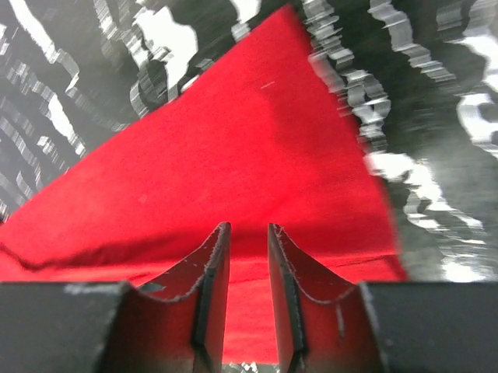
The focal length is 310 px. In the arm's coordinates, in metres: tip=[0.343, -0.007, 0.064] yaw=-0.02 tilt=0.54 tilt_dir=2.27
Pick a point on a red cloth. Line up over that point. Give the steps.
Red cloth: at (253, 149)
Spot straight below the gripper: (278, 187)
Gap right in the image ≈ -0.016 m
Gap up in the image ≈ 0.024 m
Image right, in the arm's axes = (cos(yaw), sin(yaw)) = (cos(-0.02), sin(-0.02)) = (1.000, -0.020)
Image up, in the arm's axes = (-sin(yaw), cos(yaw)) = (0.020, 1.000)
Move = gap right × image right + gap up × image up = -0.016 × (1.000, -0.020) + 0.024 × (0.020, 1.000) = (-0.016, 0.024) m
New position = tip + move = (0.343, -0.007) + (-0.016, 0.024) = (0.327, 0.017) m
Distance to move = √((-0.016)² + 0.024²) = 0.029 m
Lined up before the move (within 0.02 m)? 0.029 ≥ 0.02, so no
